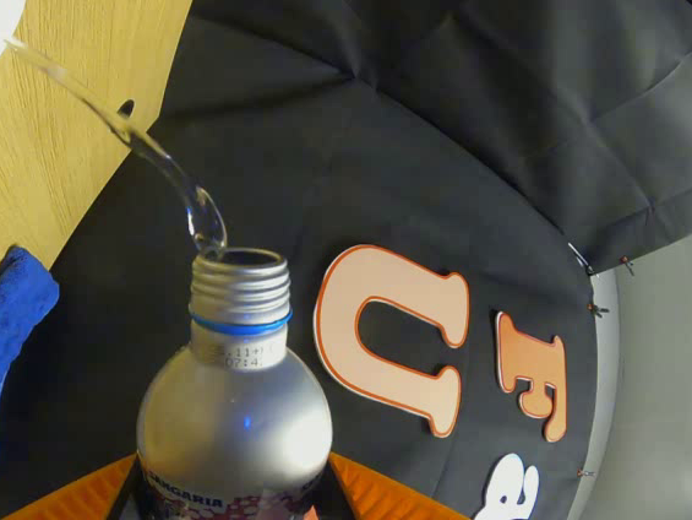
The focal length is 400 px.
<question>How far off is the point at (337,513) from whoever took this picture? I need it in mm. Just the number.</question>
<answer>97</answer>
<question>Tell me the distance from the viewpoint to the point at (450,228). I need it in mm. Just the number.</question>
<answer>749</answer>
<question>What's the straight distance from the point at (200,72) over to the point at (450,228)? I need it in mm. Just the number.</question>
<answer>548</answer>
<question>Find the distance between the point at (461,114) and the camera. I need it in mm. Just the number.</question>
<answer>753</answer>
